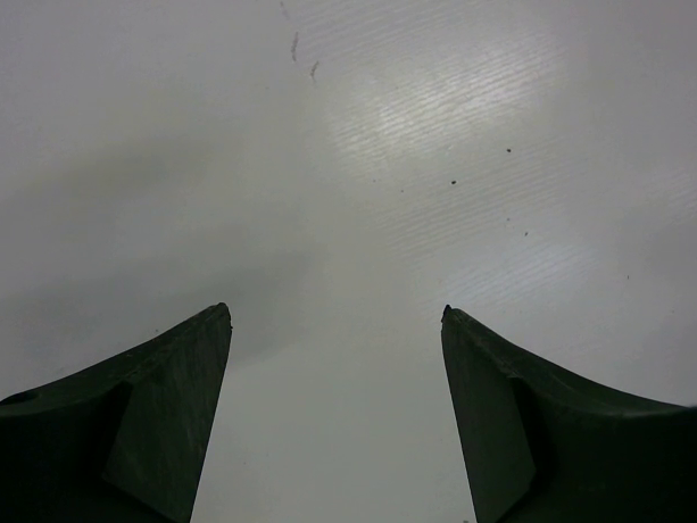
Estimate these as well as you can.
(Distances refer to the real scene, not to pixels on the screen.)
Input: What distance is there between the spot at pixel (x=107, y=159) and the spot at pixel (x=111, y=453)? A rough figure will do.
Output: Just about 0.24 m.
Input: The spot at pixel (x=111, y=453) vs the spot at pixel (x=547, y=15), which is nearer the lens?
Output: the spot at pixel (x=111, y=453)
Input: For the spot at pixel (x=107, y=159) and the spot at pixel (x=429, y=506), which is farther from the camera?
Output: the spot at pixel (x=429, y=506)
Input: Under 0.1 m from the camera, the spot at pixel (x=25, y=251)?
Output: No.
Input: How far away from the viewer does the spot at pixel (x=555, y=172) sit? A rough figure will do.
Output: Close to 0.31 m.
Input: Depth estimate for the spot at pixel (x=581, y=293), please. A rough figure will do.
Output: It's about 0.34 m away.
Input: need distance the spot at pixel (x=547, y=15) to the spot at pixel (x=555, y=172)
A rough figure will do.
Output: About 0.10 m.
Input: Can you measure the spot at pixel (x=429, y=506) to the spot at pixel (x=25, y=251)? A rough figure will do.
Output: Around 0.35 m.
